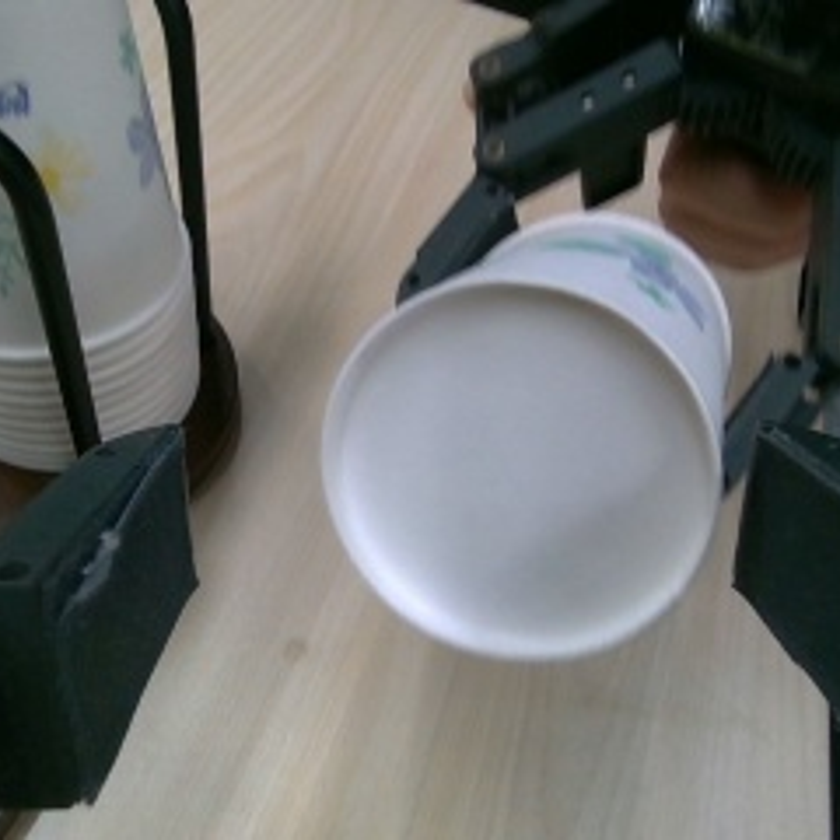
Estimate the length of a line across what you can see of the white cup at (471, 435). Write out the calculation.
Physical span ≈ 5.2 cm
Opposite edges: (323, 435), (719, 435)
Apparent span = 719 − 323 = 396 px
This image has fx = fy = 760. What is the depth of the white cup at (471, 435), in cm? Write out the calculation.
Distance = focal length × physical span ÷ apparent span = 760 × 5.2 ÷ 396 = 10.0 cm
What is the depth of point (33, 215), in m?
0.130
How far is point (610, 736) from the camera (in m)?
0.208
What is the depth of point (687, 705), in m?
0.217
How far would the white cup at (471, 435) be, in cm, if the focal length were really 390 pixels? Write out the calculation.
Distance = focal length × physical span ÷ apparent span = 390 × 5.2 ÷ 396 = 5.1 cm
